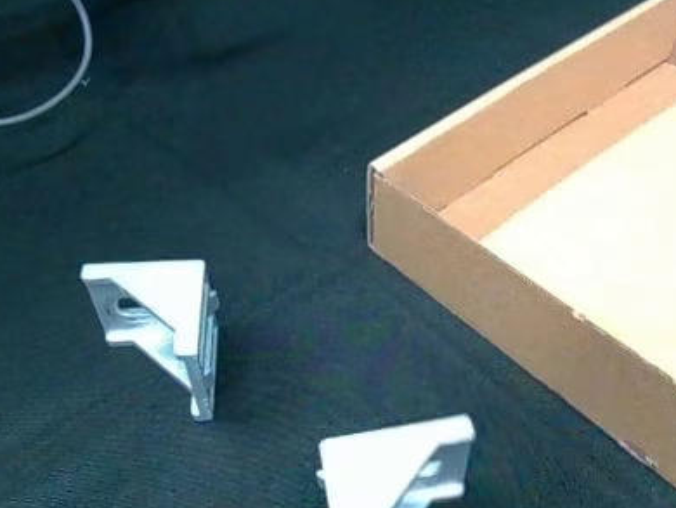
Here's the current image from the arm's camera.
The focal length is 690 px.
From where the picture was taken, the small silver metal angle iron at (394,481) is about 15.8 centimeters away.
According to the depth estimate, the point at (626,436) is 20.5 centimeters from the camera.
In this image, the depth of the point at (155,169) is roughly 30.2 centimeters.
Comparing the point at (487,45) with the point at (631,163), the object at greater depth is the point at (487,45).
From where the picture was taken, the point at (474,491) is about 19.9 centimeters away.
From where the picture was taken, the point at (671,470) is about 19.7 centimeters away.
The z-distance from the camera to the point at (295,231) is 27.4 centimeters.
